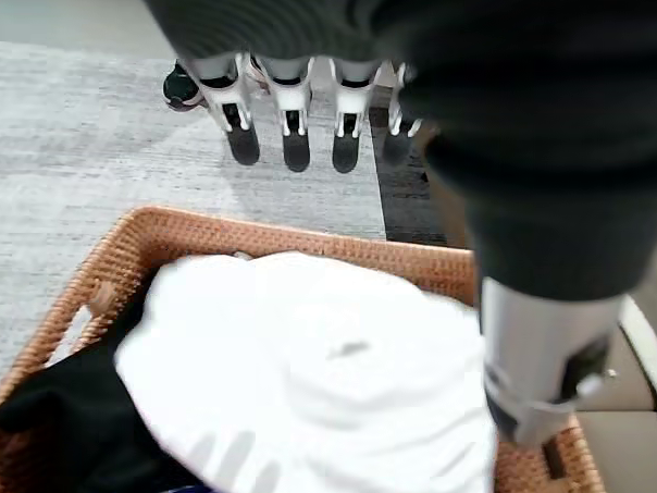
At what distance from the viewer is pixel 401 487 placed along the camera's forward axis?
0.20 m

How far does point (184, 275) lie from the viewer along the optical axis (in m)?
0.30

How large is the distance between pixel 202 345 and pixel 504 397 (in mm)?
215

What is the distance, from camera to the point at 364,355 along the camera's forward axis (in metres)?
0.23

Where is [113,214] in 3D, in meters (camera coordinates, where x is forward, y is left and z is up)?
(0.684, 0.424, 0.061)

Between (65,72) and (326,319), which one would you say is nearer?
(326,319)

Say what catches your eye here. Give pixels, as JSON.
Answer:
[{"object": "grey carpet", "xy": [97, 151]}, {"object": "white garment", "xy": [325, 393]}, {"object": "wicker basket", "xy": [212, 232]}, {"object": "dark garment", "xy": [60, 423]}]

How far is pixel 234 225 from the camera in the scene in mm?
329

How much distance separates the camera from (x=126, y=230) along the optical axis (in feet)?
1.03

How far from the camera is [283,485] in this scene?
19.1cm

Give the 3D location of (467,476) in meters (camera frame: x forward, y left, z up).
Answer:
(0.213, -0.091, -0.151)

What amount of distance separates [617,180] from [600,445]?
0.30 m

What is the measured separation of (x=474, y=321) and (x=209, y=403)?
0.702ft

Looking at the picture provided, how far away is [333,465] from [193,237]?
244mm

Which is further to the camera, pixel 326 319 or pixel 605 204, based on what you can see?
pixel 326 319

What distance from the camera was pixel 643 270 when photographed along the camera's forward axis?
0.204 feet

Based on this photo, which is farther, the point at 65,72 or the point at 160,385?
the point at 65,72

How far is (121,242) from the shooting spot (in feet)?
1.01
